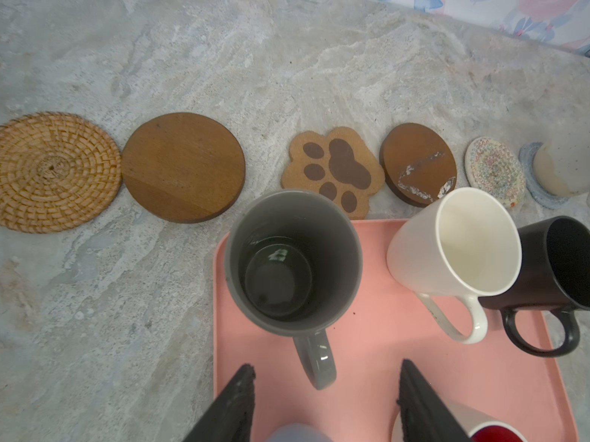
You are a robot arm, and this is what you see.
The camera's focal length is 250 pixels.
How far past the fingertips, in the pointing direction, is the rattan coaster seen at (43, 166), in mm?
155mm
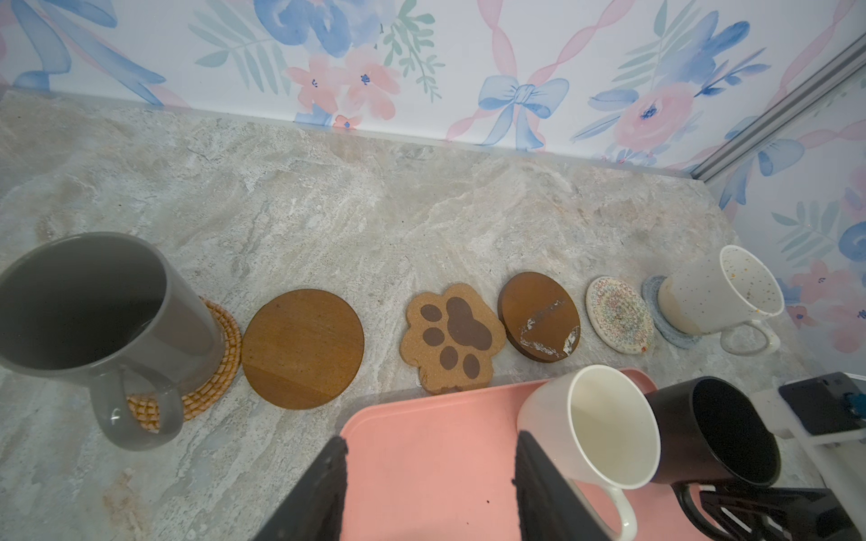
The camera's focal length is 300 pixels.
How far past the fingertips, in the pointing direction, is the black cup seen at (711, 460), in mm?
95mm
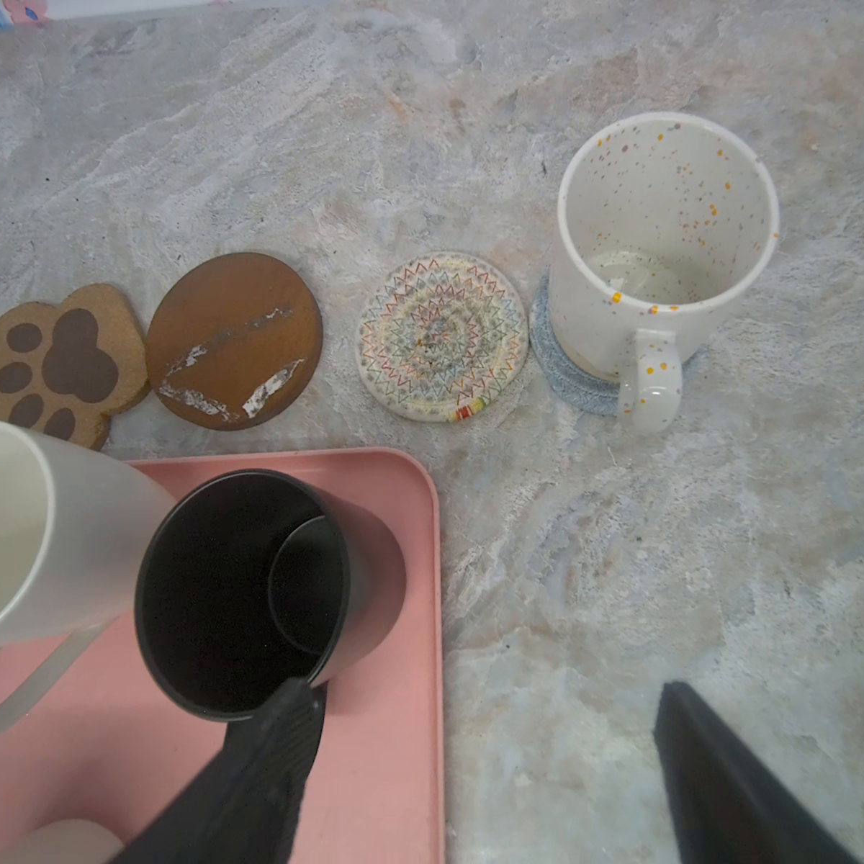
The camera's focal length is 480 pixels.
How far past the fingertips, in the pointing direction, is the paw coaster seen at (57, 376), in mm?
231mm
